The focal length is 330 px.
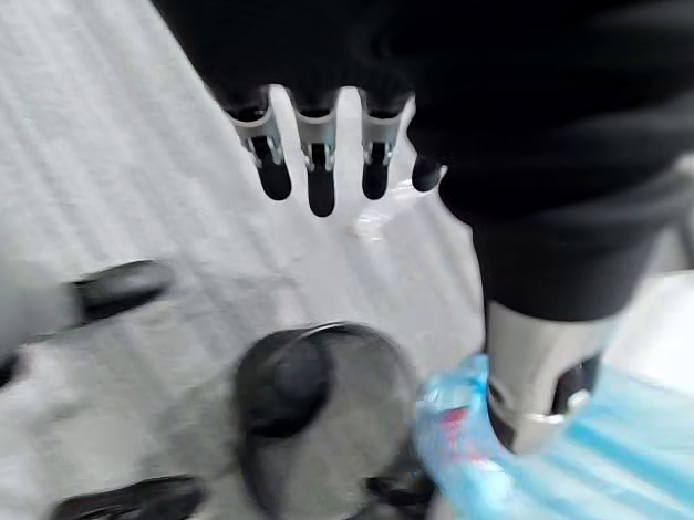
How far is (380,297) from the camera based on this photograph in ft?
2.281

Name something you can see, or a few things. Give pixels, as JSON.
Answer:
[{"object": "small bin", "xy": [324, 420]}]

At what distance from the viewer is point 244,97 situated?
10.2cm

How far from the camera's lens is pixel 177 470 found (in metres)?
0.510

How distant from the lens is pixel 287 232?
2.090 ft

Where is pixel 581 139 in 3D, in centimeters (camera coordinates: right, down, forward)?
(3.0, -1.5, 4.3)

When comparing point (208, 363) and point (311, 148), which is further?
point (208, 363)

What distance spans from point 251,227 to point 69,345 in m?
0.316

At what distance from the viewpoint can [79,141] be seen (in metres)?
0.527

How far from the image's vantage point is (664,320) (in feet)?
1.614

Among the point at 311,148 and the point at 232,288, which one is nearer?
the point at 311,148

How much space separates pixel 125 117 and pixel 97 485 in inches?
21.69

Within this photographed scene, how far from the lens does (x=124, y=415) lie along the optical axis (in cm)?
50.0

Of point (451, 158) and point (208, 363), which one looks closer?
point (451, 158)

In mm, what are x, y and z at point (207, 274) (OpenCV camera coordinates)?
(-233, 25, 570)

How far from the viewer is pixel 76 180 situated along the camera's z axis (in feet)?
1.698

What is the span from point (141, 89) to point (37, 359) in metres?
0.439

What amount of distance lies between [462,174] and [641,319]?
2.134 ft
